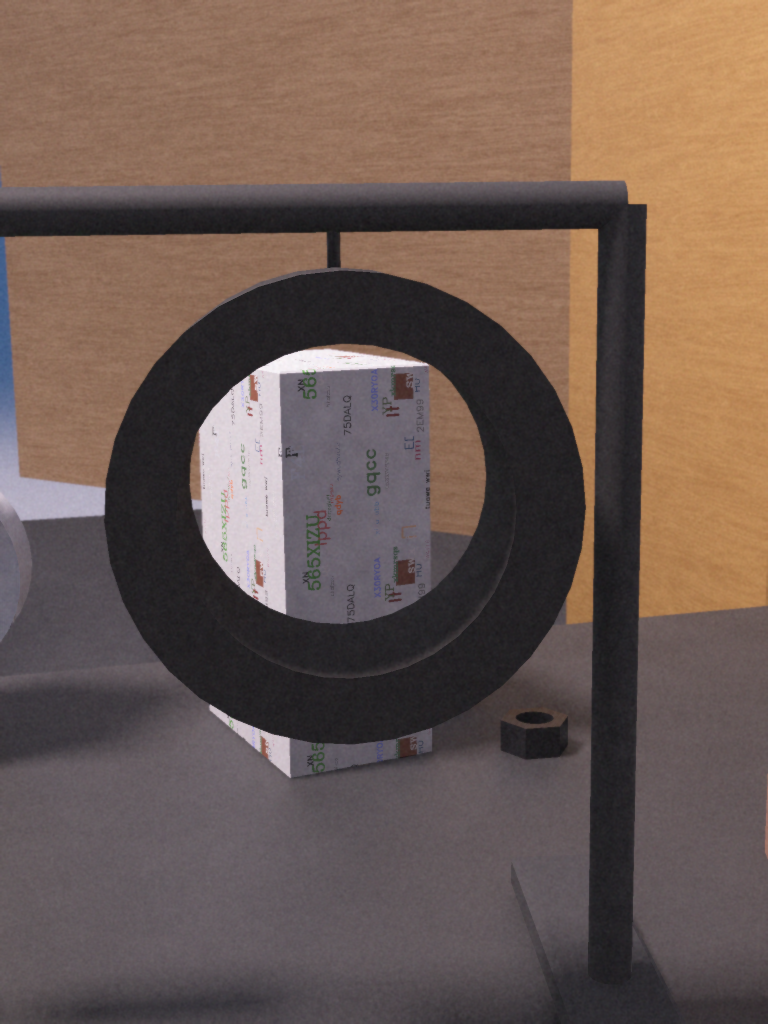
How far back from the lens is the surface at column 227, row 742 in cm? Round it.
62
How far back from the lens is the box at column 322, row 508 in cm? Round it.
56
How far back from the lens is the nut at column 534, row 733 in cm? Round it.
59
How far back from the lens is the surface at column 437, row 502 in cm? Round it.
468
How far back from the lens is the surface at column 631, row 815 in cm? Round it.
38
